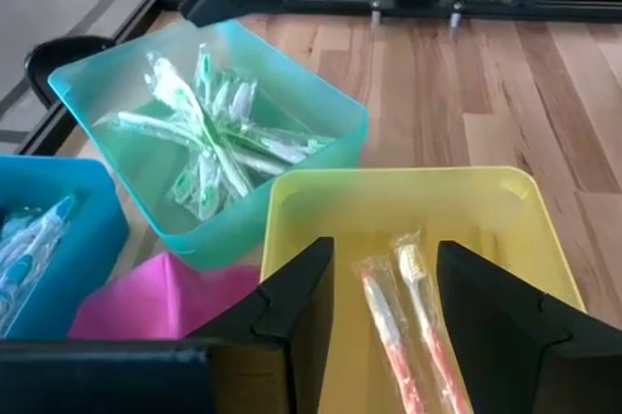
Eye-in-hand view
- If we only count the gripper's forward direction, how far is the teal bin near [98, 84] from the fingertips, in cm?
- approx. 30.9 centimeters
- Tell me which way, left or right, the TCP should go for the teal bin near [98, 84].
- left
